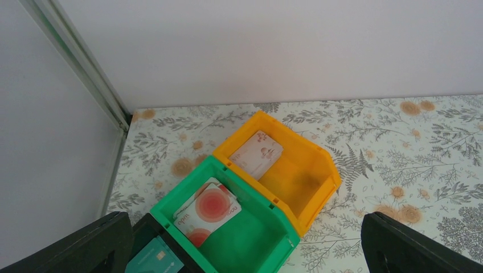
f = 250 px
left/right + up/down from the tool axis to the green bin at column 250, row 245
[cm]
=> 0.9 right, 24.7 down
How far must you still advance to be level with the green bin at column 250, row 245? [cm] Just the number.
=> 20.4
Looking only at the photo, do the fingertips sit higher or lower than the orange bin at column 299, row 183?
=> lower
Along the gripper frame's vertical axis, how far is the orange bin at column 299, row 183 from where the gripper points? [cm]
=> 19.0 down
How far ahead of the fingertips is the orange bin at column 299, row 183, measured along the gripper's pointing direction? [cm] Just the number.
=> 29.1
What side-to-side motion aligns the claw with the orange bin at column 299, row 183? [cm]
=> 9.5 right
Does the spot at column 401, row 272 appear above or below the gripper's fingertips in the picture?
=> below
